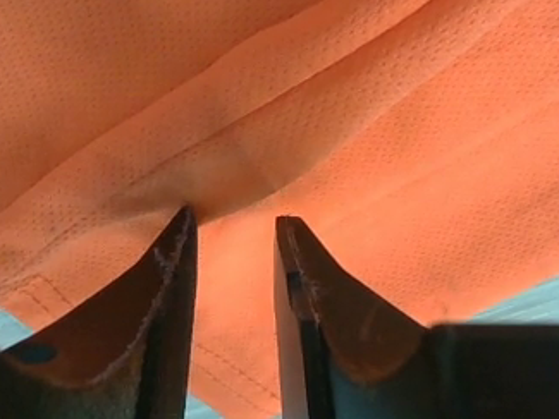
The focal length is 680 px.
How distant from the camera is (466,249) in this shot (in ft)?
0.56

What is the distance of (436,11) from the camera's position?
0.375 ft

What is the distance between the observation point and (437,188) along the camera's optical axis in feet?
0.52

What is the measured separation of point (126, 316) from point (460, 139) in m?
0.09

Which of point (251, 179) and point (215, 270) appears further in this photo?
point (215, 270)

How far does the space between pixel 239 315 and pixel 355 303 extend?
0.09 metres

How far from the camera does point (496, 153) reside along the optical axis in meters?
0.15

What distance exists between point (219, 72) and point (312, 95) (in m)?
0.02

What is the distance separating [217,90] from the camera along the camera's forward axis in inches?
4.92

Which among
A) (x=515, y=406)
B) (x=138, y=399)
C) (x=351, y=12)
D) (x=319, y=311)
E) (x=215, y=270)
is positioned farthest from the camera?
(x=215, y=270)

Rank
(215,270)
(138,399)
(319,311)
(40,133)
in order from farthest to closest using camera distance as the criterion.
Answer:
(215,270), (40,133), (319,311), (138,399)

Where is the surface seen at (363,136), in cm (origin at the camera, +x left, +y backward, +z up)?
(-1.7, -13.9, 1.5)

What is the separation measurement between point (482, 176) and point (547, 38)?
3.9 cm

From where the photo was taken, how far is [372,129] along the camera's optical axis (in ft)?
0.45

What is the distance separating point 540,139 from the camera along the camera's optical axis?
14.9 centimetres

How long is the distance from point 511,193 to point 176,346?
97 mm

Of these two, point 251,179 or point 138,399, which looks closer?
point 138,399

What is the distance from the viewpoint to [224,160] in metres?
0.13

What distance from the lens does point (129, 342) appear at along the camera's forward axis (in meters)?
0.08

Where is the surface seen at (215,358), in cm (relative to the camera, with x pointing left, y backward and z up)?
(1.8, -19.2, -4.1)

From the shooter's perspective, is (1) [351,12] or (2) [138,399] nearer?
(2) [138,399]

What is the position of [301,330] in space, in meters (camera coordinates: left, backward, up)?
(-0.003, -0.086, -0.015)

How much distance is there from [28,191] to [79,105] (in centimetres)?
2.2
